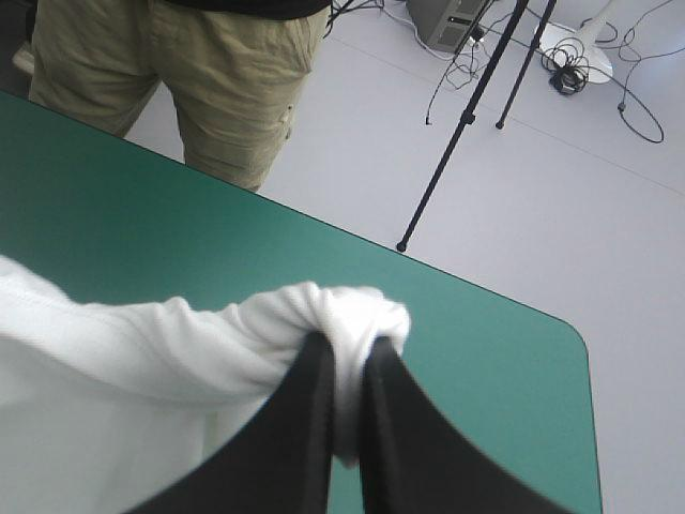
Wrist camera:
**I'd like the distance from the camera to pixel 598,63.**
278cm

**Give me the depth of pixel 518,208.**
198cm

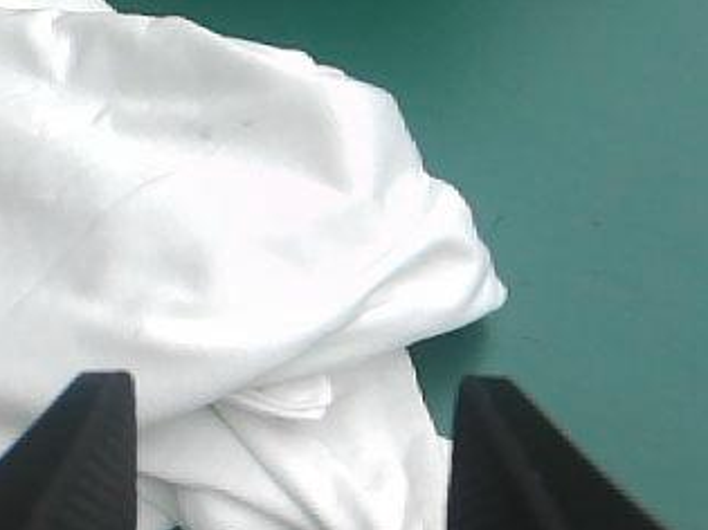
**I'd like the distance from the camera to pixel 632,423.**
39cm

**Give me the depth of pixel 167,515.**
36cm

